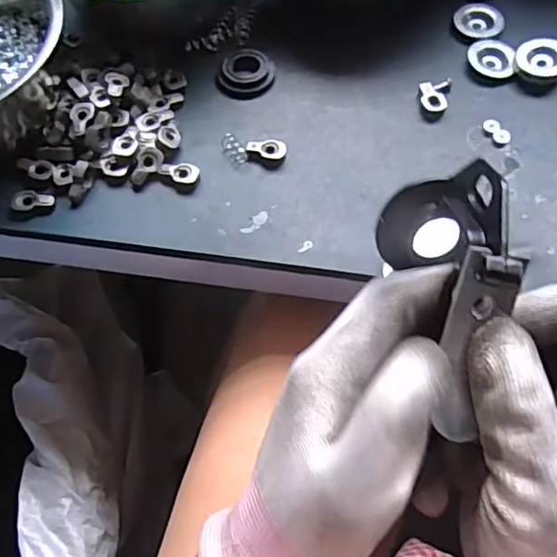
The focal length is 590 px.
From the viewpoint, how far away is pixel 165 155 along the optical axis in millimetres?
437

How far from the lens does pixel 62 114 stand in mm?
435

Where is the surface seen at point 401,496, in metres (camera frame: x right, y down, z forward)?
(0.039, 0.071, 0.186)

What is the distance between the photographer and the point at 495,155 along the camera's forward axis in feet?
1.463

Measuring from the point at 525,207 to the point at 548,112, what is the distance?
3.53 inches

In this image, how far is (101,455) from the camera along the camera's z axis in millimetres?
597

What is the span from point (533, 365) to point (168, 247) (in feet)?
0.923

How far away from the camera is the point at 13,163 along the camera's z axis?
43.3 centimetres

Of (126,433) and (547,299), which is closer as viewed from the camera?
(547,299)

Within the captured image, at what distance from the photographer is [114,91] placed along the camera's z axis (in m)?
0.438

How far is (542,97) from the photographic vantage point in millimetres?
469

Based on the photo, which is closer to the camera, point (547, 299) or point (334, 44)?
point (547, 299)

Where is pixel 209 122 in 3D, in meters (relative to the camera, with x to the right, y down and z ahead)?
(-0.054, -0.119, 0.460)

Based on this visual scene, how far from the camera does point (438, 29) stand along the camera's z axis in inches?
20.23

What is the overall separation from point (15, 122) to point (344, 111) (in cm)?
24.5

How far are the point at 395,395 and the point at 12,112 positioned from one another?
365mm

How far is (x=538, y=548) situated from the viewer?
17.7 cm

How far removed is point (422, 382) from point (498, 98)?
34.8cm

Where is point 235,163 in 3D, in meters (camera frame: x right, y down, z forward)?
(-0.033, -0.083, 0.440)

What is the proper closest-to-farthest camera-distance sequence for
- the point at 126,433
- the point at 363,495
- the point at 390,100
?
the point at 363,495
the point at 390,100
the point at 126,433

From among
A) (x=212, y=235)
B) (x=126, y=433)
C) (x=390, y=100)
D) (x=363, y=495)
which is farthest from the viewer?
(x=126, y=433)

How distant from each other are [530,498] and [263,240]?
0.268 meters
